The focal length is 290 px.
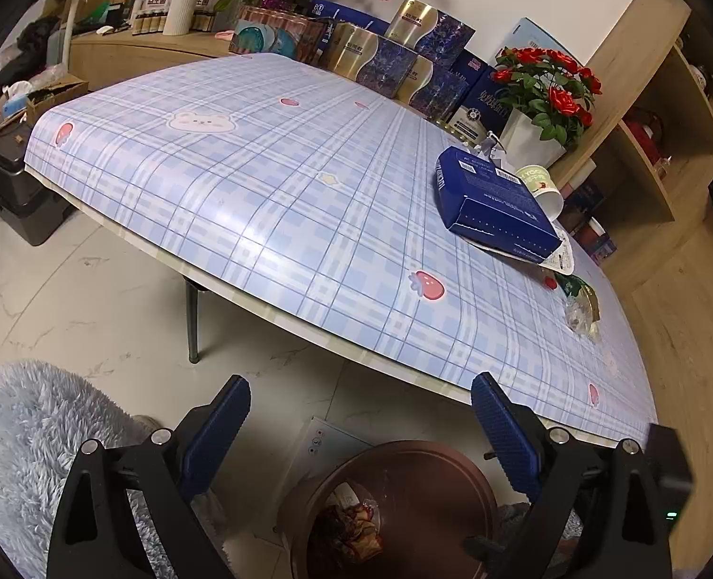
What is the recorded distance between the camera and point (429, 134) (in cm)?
48.8

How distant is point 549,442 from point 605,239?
1047 millimetres

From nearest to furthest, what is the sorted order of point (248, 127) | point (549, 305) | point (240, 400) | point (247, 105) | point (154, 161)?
point (240, 400) < point (154, 161) < point (248, 127) < point (247, 105) < point (549, 305)

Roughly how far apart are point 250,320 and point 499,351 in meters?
0.588

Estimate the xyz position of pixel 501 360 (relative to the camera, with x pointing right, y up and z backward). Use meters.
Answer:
(0.110, -0.054, -0.198)

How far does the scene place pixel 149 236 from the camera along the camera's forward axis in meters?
0.154

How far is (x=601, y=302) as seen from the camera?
464 millimetres

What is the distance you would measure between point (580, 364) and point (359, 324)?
27.5 cm

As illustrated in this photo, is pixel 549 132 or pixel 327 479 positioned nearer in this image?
pixel 327 479

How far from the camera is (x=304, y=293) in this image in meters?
0.169

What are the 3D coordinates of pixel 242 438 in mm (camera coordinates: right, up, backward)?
(-228, -294, -492)

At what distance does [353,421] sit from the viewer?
0.620 m

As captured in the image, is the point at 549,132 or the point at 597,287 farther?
the point at 597,287

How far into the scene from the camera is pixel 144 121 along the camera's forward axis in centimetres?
17.7

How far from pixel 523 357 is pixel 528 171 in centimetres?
28.4

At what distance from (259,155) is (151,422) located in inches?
20.37

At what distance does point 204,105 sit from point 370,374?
666 millimetres

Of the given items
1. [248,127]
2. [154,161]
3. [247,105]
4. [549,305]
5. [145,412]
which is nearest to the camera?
[154,161]

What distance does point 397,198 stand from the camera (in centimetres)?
25.9

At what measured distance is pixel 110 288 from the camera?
1.702ft

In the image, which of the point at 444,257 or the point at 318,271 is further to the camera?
the point at 444,257

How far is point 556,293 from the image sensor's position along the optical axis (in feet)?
1.068

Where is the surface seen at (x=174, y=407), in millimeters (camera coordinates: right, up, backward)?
(-363, -233, -464)
